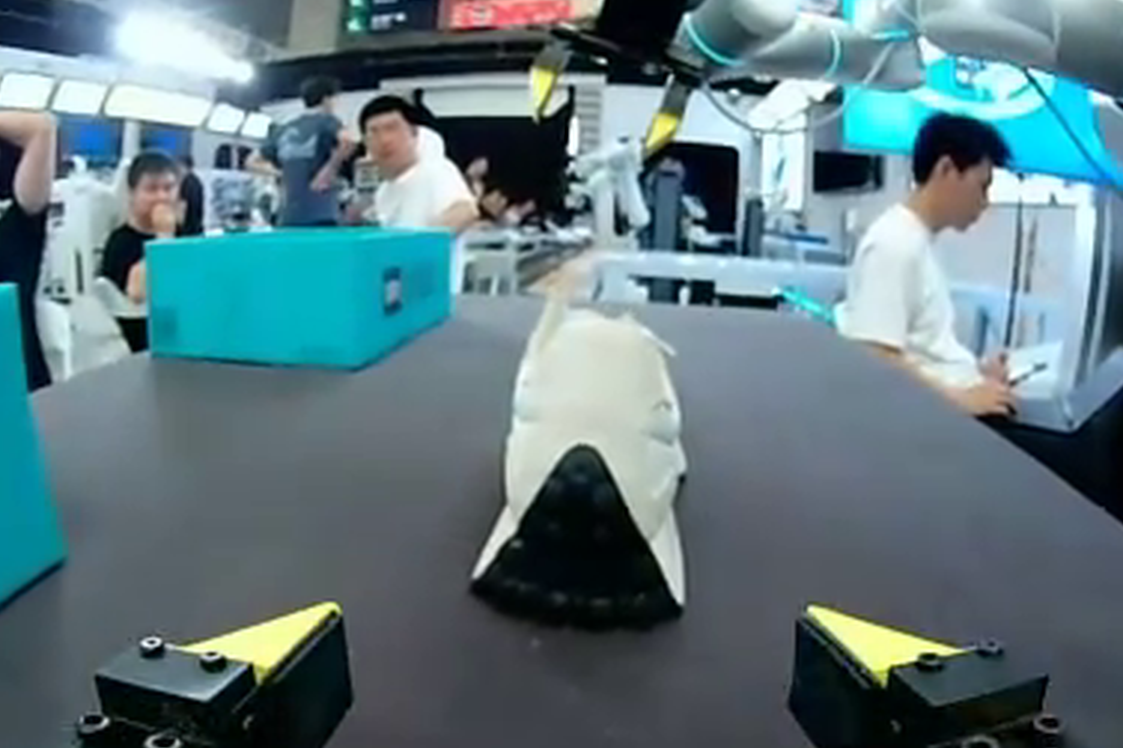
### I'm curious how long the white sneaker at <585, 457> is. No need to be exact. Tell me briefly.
About 13 centimeters, I think.

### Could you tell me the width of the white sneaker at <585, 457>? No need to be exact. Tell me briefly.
Around 8 centimeters across.

